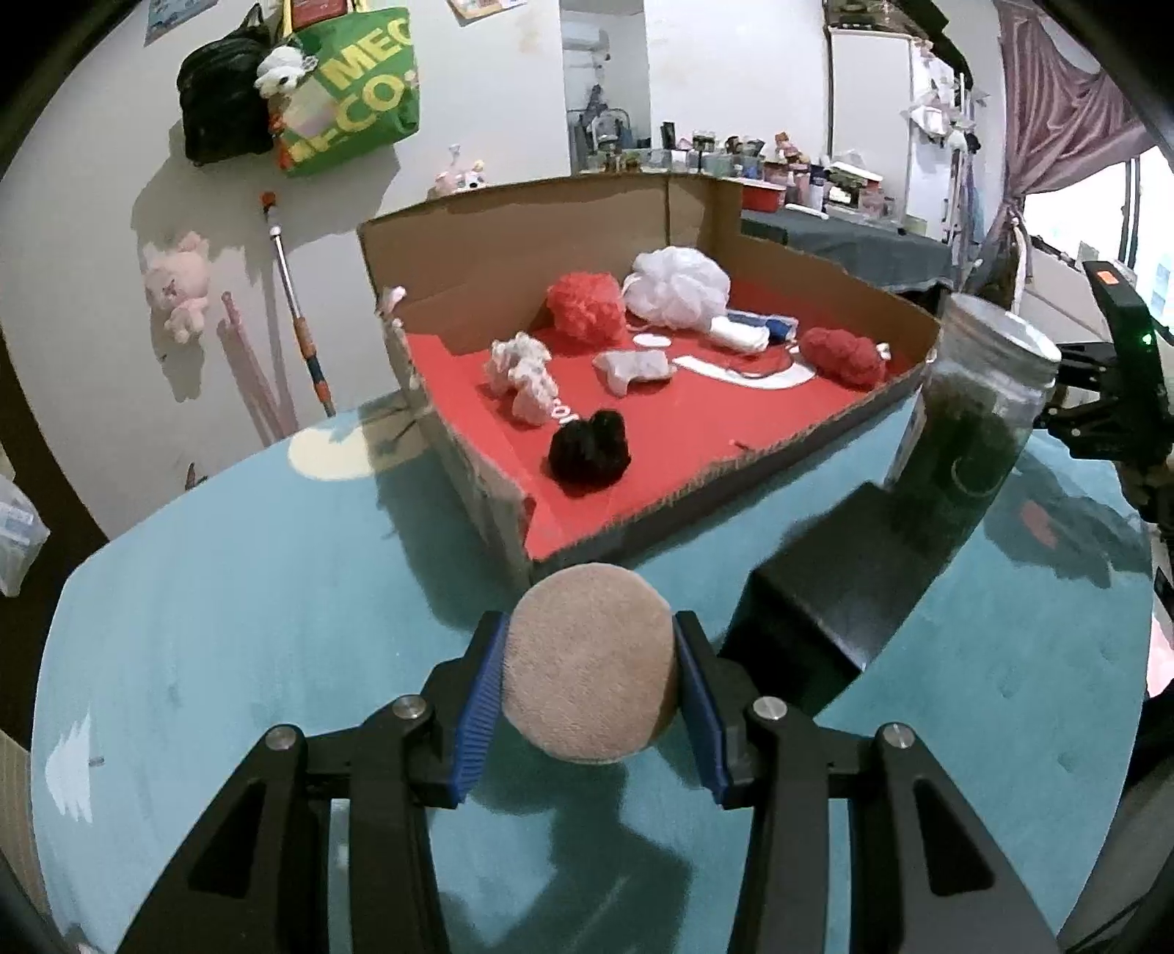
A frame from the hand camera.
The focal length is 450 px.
Operator: Putting the black block seen at (829, 587) and the red pouf in a lunchbox without changing their sideways order in the image, on which side does the red pouf end up: right or left?
Robot: Left
Operator: If they were matching objects, which would take up fewer pixels in this wrist-camera shot, the red pouf or the black scrunchie?
Robot: The red pouf
Operator: Which direction, right or left, must x grow across the image so that the black block seen at (829, 587) gets a smaller x than the round tan plush puff?
Robot: Left
Operator: Would a depth camera at this viewpoint give the round tan plush puff a lesser depth reading than the red pouf?
Robot: Yes
Operator: Scanning the photo from top to bottom, which of the black block seen at (829, 587) or the red pouf would you reach last?
Robot: The black block
